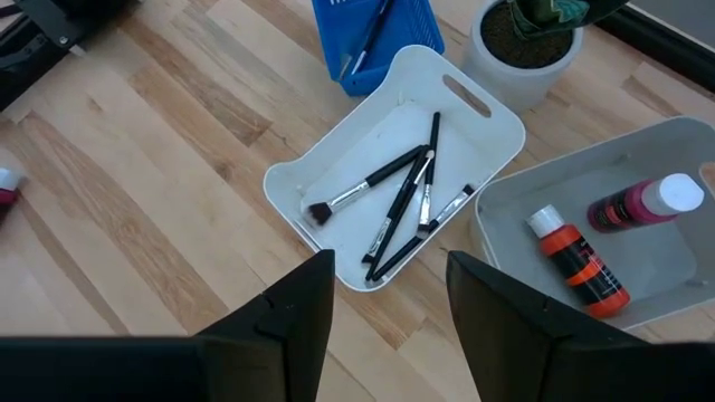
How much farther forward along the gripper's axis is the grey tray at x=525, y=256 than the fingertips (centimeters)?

20.7

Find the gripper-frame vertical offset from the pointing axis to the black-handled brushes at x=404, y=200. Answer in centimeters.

down: 6.8

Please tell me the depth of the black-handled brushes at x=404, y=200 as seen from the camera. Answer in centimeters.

36.0

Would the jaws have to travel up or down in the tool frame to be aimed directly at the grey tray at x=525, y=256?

down

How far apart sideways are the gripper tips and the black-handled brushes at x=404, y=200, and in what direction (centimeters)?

right: 3.6

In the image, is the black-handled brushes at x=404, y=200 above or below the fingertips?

above

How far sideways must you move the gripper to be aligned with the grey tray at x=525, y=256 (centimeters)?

right: 14.8

